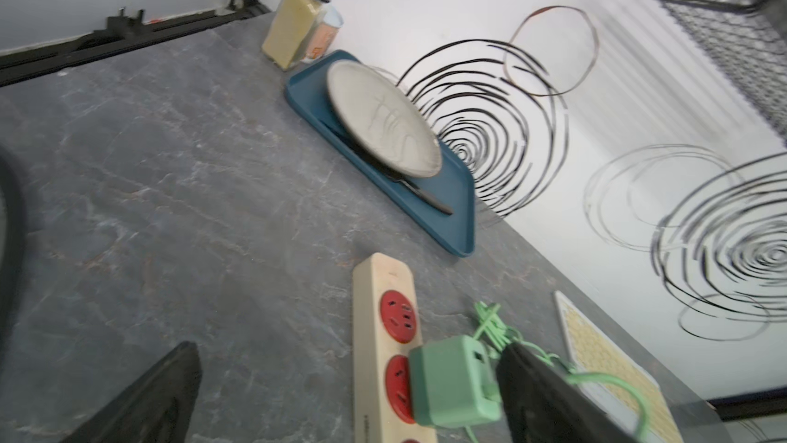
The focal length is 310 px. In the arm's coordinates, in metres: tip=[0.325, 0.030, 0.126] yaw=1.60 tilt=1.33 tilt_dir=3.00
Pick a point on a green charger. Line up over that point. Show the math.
Green charger: pixel (448, 382)
Going straight down, the gripper lands at: (220, 424)
Gap right in the picture ≈ 0.110 m
Gap up in the picture ≈ 0.021 m
Picture right, in the arm's axes = (cos(yaw), sin(yaw)) = (cos(1.60), sin(1.60)) = (-0.029, 1.000)
Picture up, in the arm's axes = (-sin(yaw), cos(yaw)) = (-1.000, -0.029)
Move = gap right × picture right + gap up × picture up = 0.110 × (-0.029, 1.000) + 0.021 × (-1.000, -0.029) = (-0.024, 0.109) m
New position = tip + move = (0.325, 0.030) + (-0.024, 0.109) = (0.301, 0.139) m
Length of the move = √((-0.024)² + 0.109²) = 0.112 m
Lined up before moving (within 0.02 m)? 0.112 ≥ 0.02, so no
